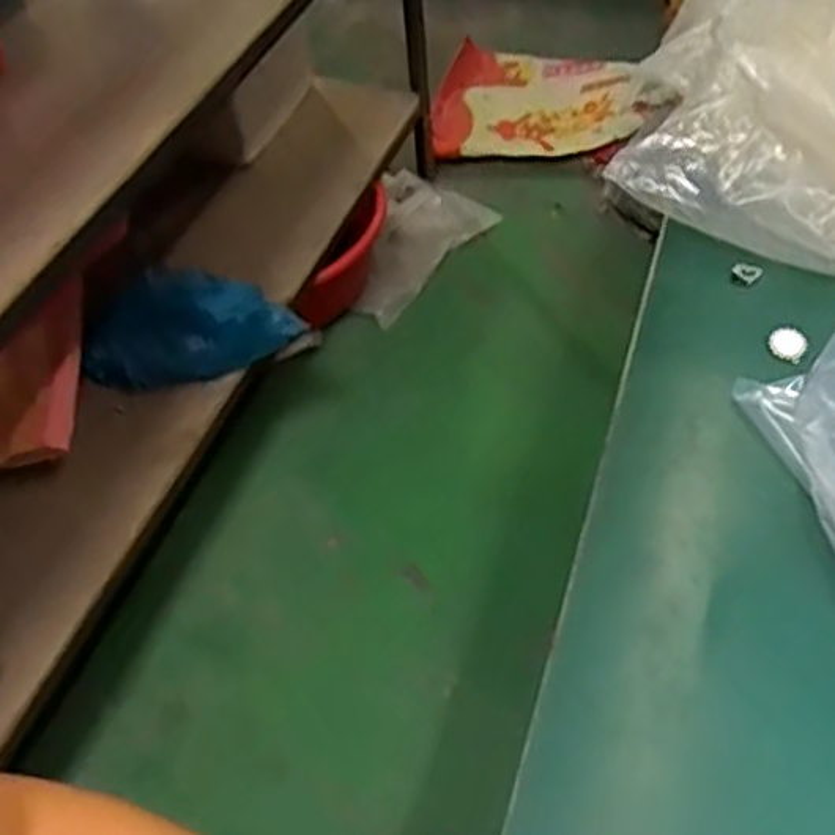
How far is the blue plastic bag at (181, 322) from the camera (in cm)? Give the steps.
Edge pixels: (88, 333), (307, 332)
True size: about 29.8 cm
Size in the image = sqrt((307 - 88)^2 + (333 - 332)^2) = 219 px
Focal length: about 890 px
Depth = focal length * true size / size in the image = 890 * 29.8 / 219 = 121.1 cm
